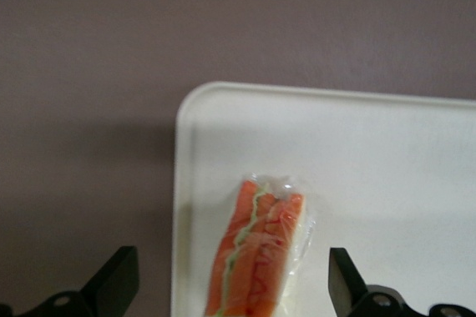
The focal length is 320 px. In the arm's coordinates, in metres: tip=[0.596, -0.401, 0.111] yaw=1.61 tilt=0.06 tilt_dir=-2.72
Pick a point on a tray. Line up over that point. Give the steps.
Tray: at (408, 186)
Where the gripper would land: (246, 205)
Gap right in the image ≈ 0.132 m
Gap up in the image ≈ 0.008 m
Image right, in the arm's axes = (cos(yaw), sin(yaw)) = (cos(1.61), sin(1.61)) = (-0.039, 0.999)
Image up, in the arm's axes = (-sin(yaw), cos(yaw)) = (-0.999, -0.039)
Move = gap right × image right + gap up × image up = 0.132 × (-0.039, 0.999) + 0.008 × (-0.999, -0.039) = (-0.013, 0.132) m
Target = tip + move = (0.596, -0.401) + (-0.013, 0.132) = (0.583, -0.269) m
Length of the move = √((-0.013)² + 0.132²) = 0.133 m
Lined up to begin with (within 0.02 m)? 0.133 ≥ 0.02, so no
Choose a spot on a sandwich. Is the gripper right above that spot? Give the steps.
Sandwich: at (258, 269)
Where the gripper would land: (246, 205)
Gap right in the image ≈ 0.010 m
Gap up in the image ≈ -0.024 m
Image right, in the arm's axes = (cos(yaw), sin(yaw)) = (cos(1.61), sin(1.61)) = (-0.039, 0.999)
Image up, in the arm's axes = (-sin(yaw), cos(yaw)) = (-0.999, -0.039)
Move = gap right × image right + gap up × image up = 0.010 × (-0.039, 0.999) + (-0.024) × (-0.999, -0.039) = (0.024, 0.011) m
Target = tip + move = (0.596, -0.401) + (0.024, 0.011) = (0.620, -0.390) m
Length of the move = √(0.024² + 0.011²) = 0.026 m
Lined up (within 0.02 m)? 0.026 ≥ 0.02, so no
